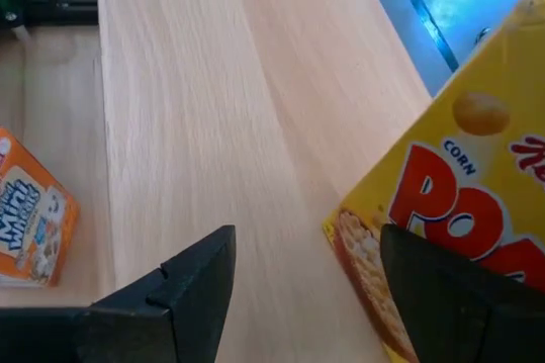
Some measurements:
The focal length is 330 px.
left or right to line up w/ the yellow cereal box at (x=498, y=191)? right
